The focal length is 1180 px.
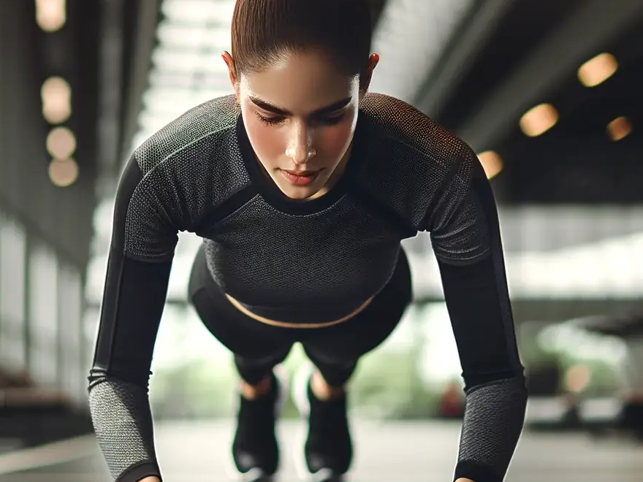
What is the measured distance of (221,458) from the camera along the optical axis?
275 inches

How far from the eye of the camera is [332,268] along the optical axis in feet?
8.51

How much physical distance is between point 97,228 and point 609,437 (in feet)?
84.6

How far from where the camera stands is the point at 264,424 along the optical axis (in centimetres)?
408

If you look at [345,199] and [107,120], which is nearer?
[345,199]

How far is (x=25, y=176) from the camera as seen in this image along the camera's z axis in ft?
80.8

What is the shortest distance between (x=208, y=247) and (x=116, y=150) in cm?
2934

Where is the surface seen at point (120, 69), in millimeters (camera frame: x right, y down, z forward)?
(-4090, -3481, 23885)

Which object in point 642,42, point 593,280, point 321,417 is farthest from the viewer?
point 593,280

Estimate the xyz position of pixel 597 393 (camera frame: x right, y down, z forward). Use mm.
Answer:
(6668, 3687, 28967)

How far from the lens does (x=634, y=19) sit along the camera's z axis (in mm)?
17100

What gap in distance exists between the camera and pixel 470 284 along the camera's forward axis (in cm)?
229

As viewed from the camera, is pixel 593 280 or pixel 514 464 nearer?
pixel 514 464

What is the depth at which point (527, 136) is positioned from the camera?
2581cm

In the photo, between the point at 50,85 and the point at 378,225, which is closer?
the point at 378,225

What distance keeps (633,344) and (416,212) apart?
12.7 meters

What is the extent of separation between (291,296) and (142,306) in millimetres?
538

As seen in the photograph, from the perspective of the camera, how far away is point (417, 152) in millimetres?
2311

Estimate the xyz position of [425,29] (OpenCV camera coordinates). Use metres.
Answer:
(1.84, -3.75, 21.03)

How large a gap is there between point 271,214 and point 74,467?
3823mm

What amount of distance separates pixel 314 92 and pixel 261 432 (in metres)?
2.34

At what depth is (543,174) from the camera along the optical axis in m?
30.4

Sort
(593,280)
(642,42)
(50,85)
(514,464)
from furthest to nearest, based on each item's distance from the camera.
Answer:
(593,280) → (50,85) → (642,42) → (514,464)
